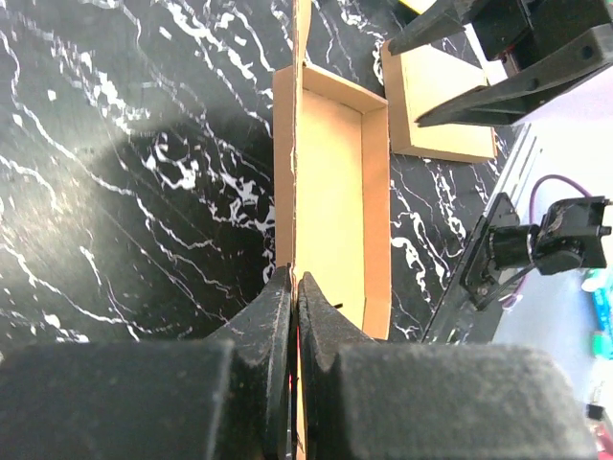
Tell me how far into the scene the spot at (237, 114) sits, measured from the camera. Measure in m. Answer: 0.328 meters
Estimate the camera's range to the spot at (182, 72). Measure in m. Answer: 0.302 meters
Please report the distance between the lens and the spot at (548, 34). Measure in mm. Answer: 254 millimeters
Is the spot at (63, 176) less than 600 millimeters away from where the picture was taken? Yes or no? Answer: yes
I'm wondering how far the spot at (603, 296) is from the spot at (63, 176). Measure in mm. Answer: 981 millimeters
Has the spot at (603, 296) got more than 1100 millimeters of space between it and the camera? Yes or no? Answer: no
